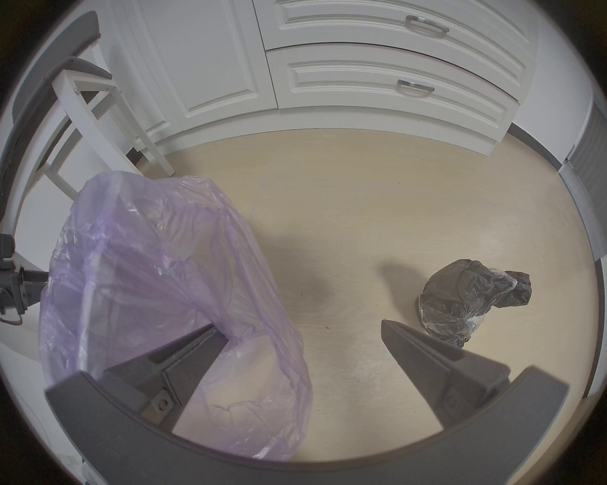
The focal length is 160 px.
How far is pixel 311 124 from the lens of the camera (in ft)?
1.55

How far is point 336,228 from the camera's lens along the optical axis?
307 mm

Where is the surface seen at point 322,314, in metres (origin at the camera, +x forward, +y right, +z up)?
(0.242, 0.031, -0.111)

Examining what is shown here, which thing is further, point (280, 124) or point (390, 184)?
point (280, 124)

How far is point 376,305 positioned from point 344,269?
0.08m

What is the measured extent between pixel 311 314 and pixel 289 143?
473 mm

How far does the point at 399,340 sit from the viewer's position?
71mm

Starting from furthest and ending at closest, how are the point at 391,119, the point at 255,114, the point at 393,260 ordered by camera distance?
1. the point at 255,114
2. the point at 391,119
3. the point at 393,260

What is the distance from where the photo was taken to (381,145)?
1.347 feet

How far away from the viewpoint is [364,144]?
1.370 ft

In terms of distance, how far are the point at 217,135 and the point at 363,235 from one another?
65.1 centimetres

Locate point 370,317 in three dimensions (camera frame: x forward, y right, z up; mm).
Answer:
(230, 103, -115)

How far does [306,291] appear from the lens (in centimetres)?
26.2

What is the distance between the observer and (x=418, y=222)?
0.29m

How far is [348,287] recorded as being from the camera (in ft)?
0.84

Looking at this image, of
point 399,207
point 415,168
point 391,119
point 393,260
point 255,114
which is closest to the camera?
point 393,260

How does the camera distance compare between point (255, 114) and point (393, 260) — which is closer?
point (393, 260)

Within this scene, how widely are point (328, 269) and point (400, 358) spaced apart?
0.676 ft

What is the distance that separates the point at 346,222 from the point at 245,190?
25.7cm

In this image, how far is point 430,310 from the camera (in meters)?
0.15

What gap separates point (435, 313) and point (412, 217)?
0.22 meters

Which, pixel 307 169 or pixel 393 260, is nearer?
pixel 393 260

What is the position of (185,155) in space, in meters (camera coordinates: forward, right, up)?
(0.546, -0.499, 0.371)
